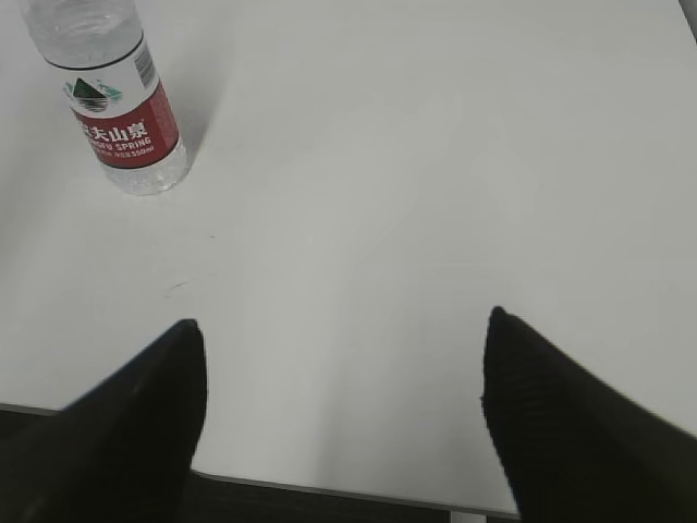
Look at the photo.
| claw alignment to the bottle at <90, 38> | 14.6 cm to the left, 5.1 cm up. |
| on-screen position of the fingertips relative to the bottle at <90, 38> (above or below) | Below. |
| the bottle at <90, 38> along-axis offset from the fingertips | 24.4 cm. |
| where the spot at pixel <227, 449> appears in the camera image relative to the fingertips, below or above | Below. |
